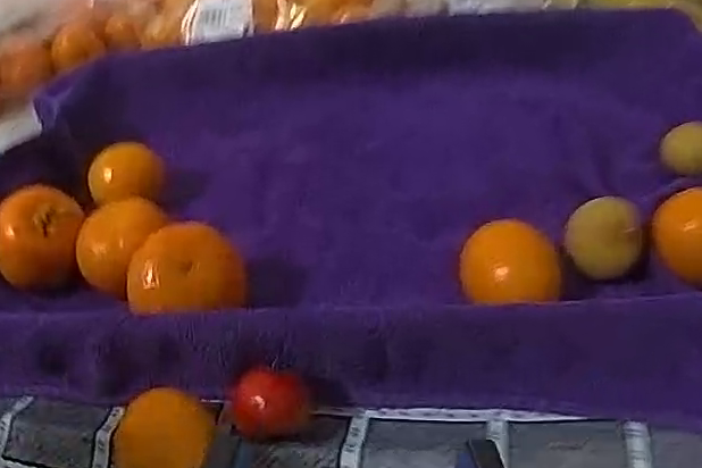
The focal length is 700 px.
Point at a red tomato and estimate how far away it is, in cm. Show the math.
Location: (272, 401)
Opposite edges: (229, 397), (312, 414)
Size in pixels = sqrt((312 - 229)^2 + (414 - 397)^2) = 85 px
True size ≈ 2.5 cm
Distance = focal length * true size / size in pixels = 700 * 2.5 / 85 = 20.6 cm
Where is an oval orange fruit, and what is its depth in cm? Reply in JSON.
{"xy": [164, 449], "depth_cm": 19.1}
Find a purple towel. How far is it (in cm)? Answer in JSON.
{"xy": [406, 123], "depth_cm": 32.7}
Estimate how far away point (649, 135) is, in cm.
28.7
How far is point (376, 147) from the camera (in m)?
0.317
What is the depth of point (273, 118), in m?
0.351
